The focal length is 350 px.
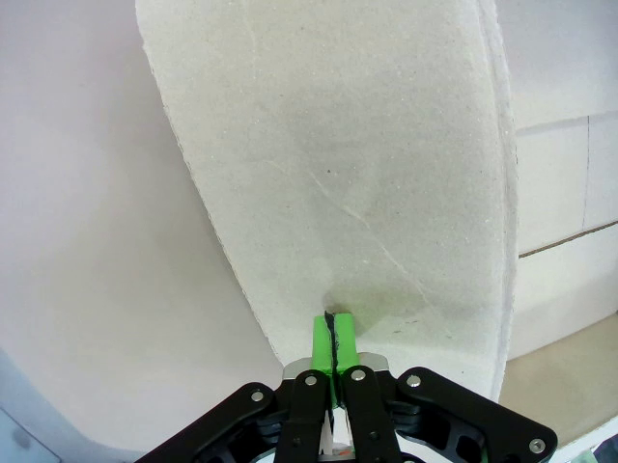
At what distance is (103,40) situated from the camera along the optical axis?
15.3 cm

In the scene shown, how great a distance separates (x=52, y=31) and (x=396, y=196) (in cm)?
21.8

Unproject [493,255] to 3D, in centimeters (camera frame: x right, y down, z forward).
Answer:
(6.5, 0.7, 11.1)

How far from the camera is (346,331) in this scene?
5.04 inches

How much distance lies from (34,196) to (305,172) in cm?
21.6

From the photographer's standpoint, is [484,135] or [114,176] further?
[114,176]

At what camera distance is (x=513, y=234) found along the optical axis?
0.11 meters

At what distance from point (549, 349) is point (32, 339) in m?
0.52

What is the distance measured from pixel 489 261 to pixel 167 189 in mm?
176

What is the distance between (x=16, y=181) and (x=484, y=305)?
29.9 centimetres

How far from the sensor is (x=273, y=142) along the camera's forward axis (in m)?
0.11

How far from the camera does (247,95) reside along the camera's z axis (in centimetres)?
10.3

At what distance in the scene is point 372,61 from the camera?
0.290ft

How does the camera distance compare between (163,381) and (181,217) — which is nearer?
(181,217)

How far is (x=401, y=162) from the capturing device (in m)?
0.10

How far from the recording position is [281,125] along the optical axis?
106 millimetres

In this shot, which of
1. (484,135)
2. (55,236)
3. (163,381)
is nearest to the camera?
(484,135)

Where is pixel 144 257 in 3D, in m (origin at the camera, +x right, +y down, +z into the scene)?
(-0.111, 0.015, 0.222)

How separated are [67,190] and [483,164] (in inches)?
9.41

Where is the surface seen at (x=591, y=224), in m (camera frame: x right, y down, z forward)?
(0.223, -0.009, 0.210)

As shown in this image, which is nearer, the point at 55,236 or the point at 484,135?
the point at 484,135

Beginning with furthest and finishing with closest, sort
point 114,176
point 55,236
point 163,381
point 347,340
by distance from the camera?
point 163,381 > point 55,236 > point 114,176 > point 347,340

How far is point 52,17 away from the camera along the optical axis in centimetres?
14.0
